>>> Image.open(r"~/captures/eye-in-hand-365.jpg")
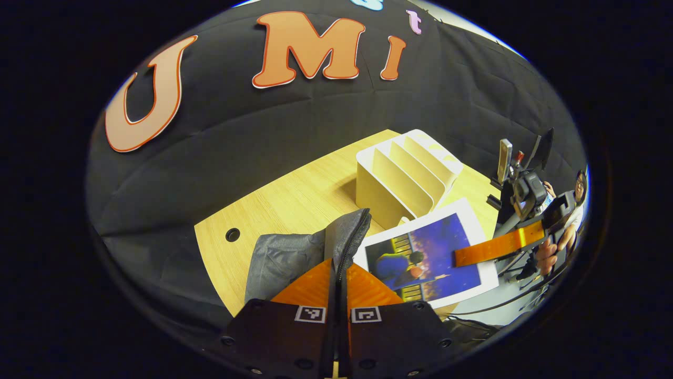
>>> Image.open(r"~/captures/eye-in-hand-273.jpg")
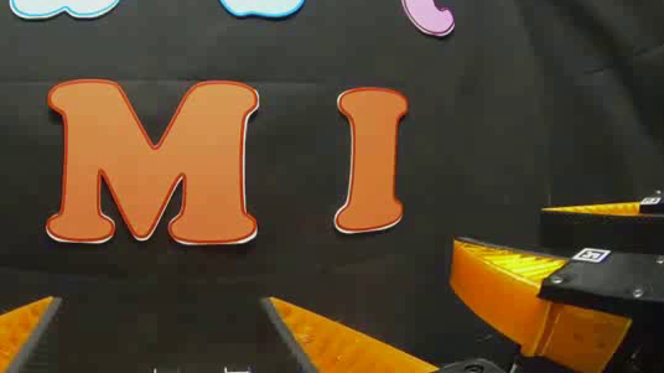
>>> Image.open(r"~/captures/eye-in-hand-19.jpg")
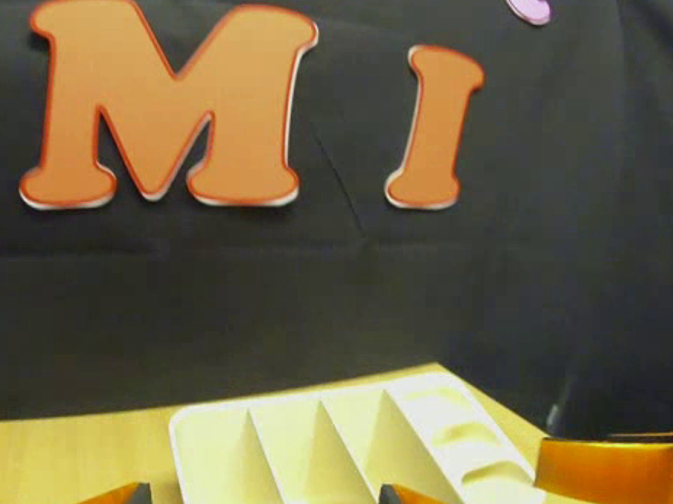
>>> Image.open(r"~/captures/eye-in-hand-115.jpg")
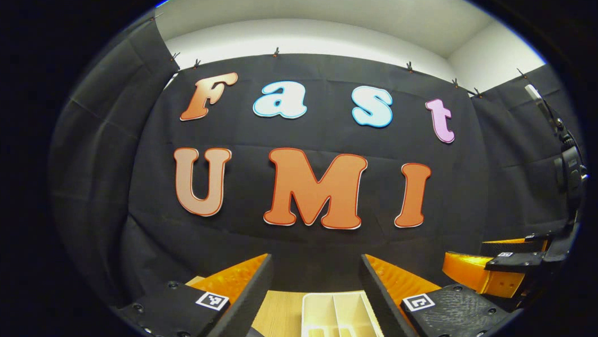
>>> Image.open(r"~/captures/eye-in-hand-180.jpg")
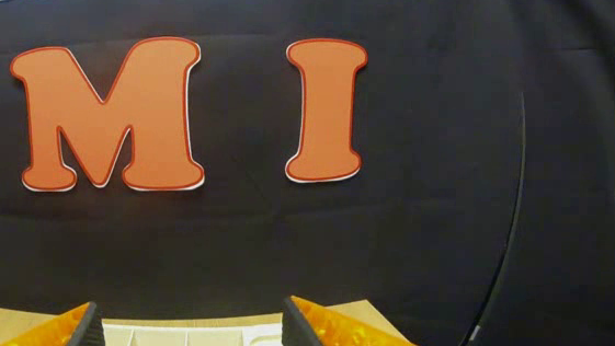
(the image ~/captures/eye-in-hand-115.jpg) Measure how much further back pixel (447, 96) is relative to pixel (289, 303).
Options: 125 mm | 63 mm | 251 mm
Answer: 125 mm
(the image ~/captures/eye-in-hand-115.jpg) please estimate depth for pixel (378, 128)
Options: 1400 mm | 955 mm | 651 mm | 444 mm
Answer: 651 mm
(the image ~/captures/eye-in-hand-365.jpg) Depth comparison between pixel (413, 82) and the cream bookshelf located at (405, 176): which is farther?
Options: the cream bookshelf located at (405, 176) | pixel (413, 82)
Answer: pixel (413, 82)
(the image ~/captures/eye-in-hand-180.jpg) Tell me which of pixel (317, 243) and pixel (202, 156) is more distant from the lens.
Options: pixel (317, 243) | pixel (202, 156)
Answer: pixel (317, 243)
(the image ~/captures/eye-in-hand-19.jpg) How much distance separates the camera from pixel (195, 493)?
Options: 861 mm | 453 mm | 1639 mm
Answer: 453 mm
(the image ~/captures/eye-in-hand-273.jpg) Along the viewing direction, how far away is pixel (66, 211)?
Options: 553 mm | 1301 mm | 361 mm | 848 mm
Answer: 553 mm
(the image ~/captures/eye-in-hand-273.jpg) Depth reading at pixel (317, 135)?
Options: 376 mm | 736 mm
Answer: 736 mm
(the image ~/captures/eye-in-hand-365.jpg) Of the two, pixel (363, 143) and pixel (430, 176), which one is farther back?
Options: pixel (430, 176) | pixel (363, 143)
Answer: pixel (363, 143)
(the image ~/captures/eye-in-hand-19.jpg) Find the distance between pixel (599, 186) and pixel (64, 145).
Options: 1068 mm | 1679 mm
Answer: 1068 mm
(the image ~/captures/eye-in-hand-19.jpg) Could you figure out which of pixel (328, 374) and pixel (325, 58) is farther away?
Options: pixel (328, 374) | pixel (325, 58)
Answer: pixel (328, 374)
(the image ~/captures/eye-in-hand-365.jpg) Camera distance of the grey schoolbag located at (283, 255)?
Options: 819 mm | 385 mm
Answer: 385 mm
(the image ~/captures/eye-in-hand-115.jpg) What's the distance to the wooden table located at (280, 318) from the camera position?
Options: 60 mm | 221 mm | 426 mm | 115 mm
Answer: 426 mm
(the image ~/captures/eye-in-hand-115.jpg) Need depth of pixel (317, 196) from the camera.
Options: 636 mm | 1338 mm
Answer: 636 mm
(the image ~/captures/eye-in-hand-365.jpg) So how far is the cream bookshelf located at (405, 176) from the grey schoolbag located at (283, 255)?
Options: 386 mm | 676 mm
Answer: 386 mm
